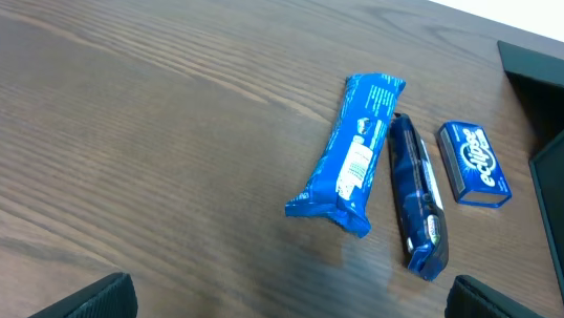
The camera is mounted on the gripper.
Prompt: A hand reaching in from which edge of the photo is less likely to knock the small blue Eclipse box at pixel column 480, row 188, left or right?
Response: left

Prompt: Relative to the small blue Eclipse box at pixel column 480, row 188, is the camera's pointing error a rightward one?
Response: no

